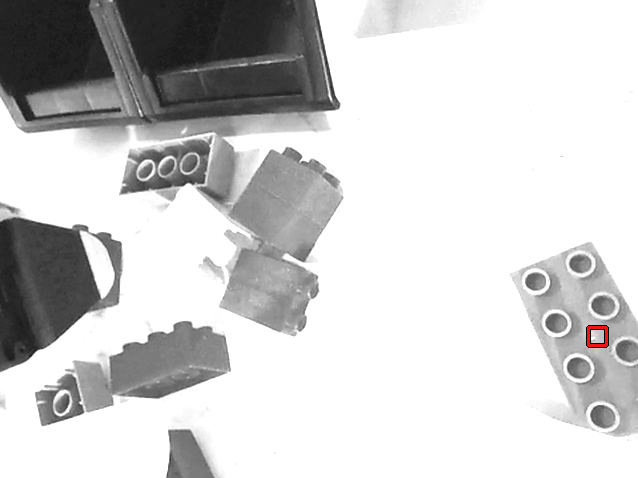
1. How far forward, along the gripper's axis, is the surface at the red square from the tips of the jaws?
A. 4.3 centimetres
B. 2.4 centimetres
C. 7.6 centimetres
C
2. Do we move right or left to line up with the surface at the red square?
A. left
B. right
B
